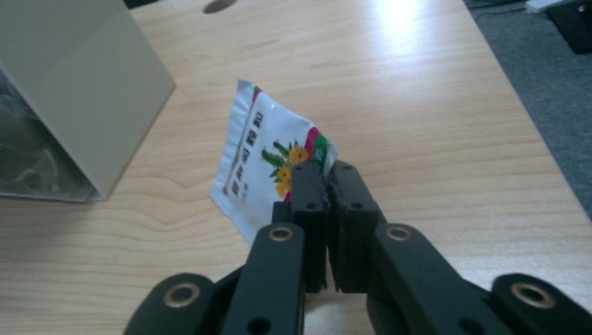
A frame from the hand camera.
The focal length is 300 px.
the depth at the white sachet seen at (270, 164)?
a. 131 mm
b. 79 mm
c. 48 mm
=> a. 131 mm
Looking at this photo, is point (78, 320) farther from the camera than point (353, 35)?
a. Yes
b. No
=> b. No
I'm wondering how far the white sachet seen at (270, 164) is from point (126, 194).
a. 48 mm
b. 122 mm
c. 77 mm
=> b. 122 mm
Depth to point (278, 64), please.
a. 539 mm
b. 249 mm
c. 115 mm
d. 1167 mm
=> b. 249 mm
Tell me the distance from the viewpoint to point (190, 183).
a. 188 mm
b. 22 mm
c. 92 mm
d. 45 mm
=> a. 188 mm
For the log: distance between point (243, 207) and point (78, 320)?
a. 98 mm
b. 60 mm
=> a. 98 mm
